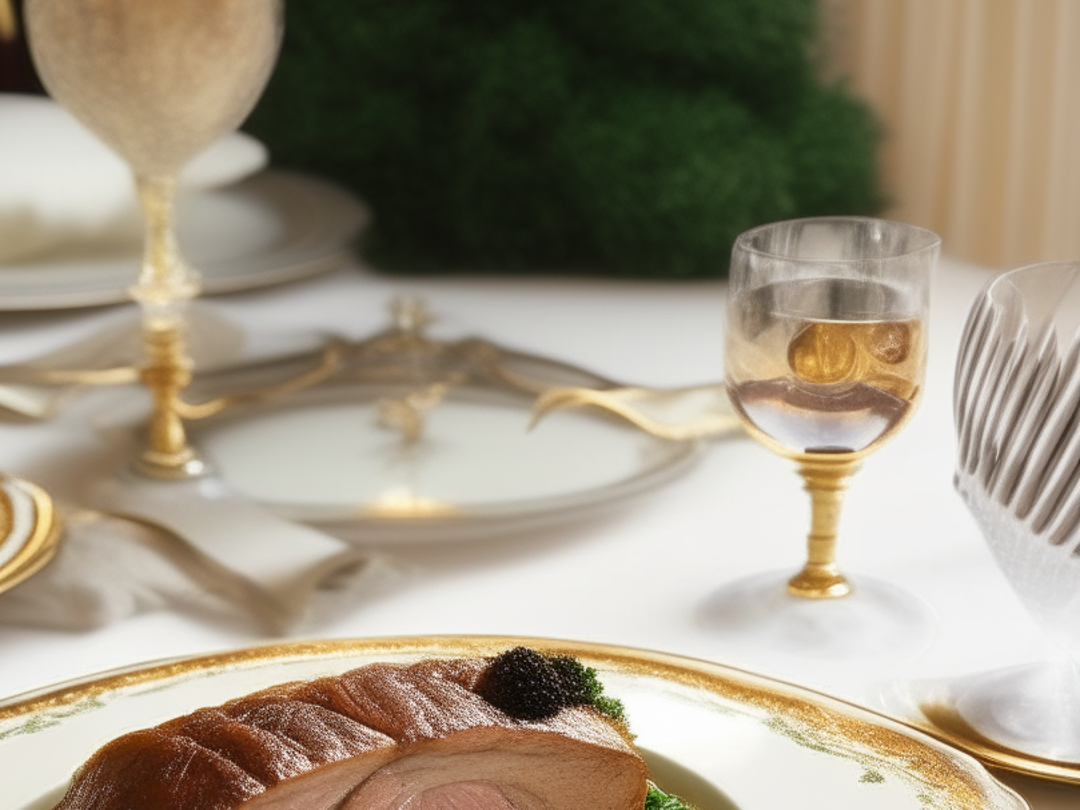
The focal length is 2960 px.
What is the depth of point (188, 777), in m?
0.620
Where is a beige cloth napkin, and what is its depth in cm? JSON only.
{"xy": [158, 519], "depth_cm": 86.8}
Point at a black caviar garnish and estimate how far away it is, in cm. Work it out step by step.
Pixel: (544, 686)
Opposite edges: (479, 677), (618, 701)
Size in the image = √((618 - 479)² + (701 - 677)²) = 141 px
Real size ≈ 3.0 cm
Depth = focal length · real size / size in the image = 2960 · 3.0 / 141 = 63.0 cm
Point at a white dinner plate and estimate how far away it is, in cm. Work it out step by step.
Pixel: (441, 469)
Opposite edges: (199, 447), (690, 465)
Size in the image = √((690 - 199)² + (465 - 447)²) = 491 px
Real size ≈ 14.8 cm
Depth = focal length · real size / size in the image = 2960 · 14.8 / 491 = 89.2 cm
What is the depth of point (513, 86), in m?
1.185
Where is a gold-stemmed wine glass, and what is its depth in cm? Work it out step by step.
Pixel: (827, 406)
Opposite edges: (813, 651), (835, 216)
Size in the image = √((835 - 813)² + (651 - 216)²) = 436 px
Real size ≈ 11.6 cm
Depth = focal length · real size / size in the image = 2960 · 11.6 / 436 = 78.8 cm
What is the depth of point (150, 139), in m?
0.913
